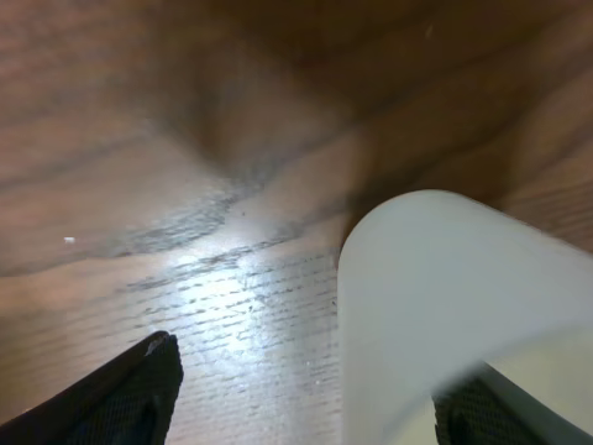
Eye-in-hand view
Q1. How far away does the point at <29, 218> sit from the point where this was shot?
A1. Roughly 13.2 centimeters.

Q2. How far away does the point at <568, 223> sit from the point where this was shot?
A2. Roughly 14.0 centimeters.

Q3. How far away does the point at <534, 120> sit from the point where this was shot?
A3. Roughly 12.5 centimeters.

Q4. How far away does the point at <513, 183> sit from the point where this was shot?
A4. Roughly 13.3 centimeters.

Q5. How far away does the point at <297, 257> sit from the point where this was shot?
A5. Roughly 14.2 centimeters.

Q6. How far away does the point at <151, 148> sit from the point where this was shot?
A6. Roughly 12.4 centimeters.

